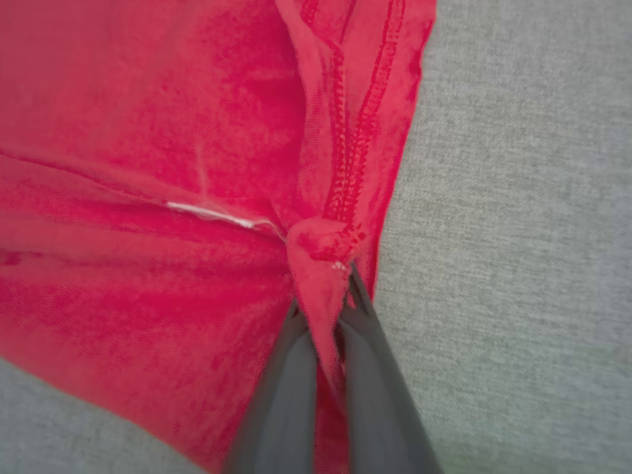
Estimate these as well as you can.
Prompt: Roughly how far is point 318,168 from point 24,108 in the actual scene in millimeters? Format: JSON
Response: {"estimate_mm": 124}

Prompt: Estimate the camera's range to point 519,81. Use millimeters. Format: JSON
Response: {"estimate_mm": 113}

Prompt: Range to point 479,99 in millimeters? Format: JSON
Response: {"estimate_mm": 113}

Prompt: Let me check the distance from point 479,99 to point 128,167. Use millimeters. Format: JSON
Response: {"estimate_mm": 126}

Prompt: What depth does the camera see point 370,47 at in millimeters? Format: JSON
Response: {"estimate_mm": 115}

